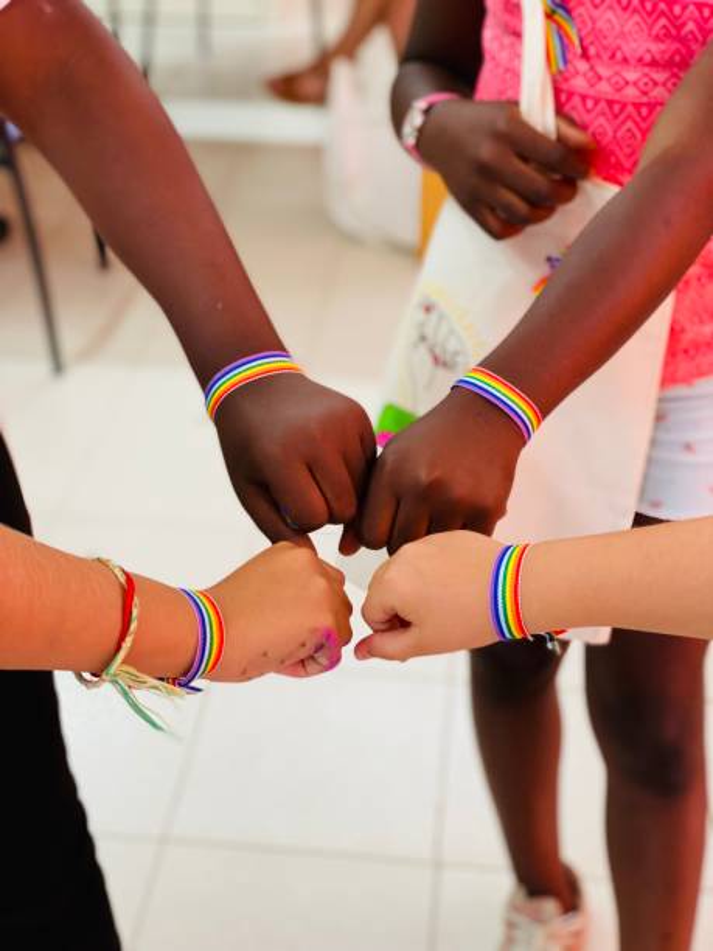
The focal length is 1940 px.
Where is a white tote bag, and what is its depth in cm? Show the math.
Pixel: (368, 153)
Edge pixels: (375, 30), (379, 241)
Apparent span = sqrt((379 - 375)^2 + (241 - 30)^2) = 211 px
Actual span: about 31.4 cm
Distance from the camera = focal length * actual span / apparent span = 1940 * 31.4 / 211 = 288.7 cm
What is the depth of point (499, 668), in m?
1.538
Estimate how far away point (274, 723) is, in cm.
193.4
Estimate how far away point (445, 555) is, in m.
1.212
